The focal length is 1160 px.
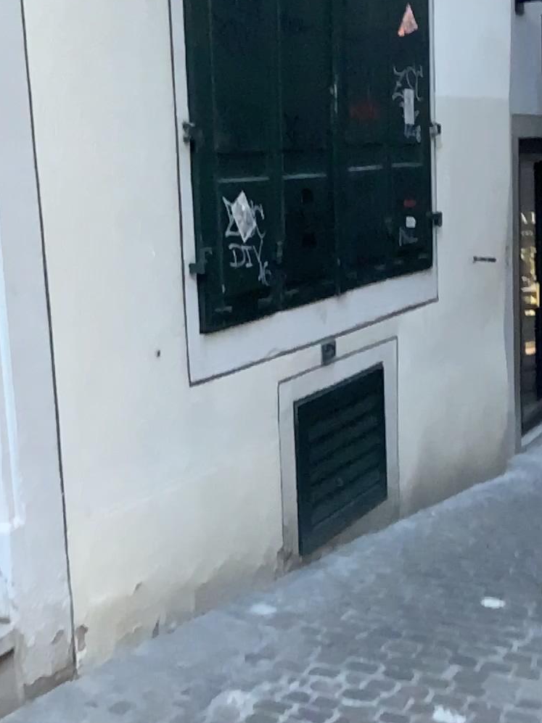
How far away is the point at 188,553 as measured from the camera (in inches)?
151

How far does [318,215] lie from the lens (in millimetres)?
4523

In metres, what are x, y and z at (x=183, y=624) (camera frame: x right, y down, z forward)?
(-0.29, 0.87, 3.83)

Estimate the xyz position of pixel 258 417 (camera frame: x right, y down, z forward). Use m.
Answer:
(-0.04, 0.20, 4.22)

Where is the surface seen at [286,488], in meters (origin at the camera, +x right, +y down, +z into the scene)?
(0.06, 0.48, 4.44)

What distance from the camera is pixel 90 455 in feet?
10.9

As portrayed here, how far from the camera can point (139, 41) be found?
3419 millimetres

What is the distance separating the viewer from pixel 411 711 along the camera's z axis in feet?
10.5

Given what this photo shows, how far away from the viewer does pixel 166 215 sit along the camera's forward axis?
3.60 meters

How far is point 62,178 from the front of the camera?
3146 mm

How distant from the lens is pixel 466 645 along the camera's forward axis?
12.3ft

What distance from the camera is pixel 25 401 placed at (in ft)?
10.1
